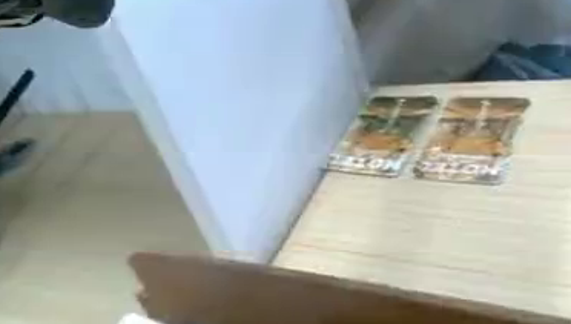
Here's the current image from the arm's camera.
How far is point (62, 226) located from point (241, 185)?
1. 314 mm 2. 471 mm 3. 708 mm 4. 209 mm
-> 4. 209 mm
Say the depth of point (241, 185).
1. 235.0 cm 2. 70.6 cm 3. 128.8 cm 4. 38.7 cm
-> 4. 38.7 cm
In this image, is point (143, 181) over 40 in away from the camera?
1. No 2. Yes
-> 1. No
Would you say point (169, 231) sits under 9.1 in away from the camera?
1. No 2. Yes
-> 1. No
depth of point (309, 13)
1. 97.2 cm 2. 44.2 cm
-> 2. 44.2 cm
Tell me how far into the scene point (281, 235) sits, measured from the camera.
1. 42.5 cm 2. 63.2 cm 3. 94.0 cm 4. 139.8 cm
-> 1. 42.5 cm
